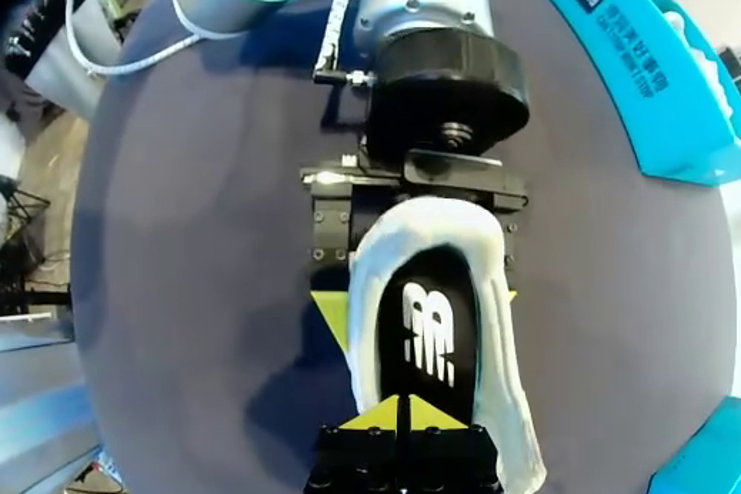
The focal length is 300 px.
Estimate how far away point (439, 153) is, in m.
0.15
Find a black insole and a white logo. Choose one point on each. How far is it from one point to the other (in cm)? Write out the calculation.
Black insole: at (429, 343), depth ≈ 16.8 cm
White logo: at (429, 310), depth ≈ 16.8 cm
Difference in the image plane ≈ 1.9 cm
Depth difference = 16.8 - 16.8 = 0.0 cm
Straight-line distance = sqrt(difference in the image plane^2 + depth difference^2) = sqrt(1.9^2 + 0.0^2) = 1.9 cm
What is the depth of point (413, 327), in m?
0.17
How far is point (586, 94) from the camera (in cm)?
24.7
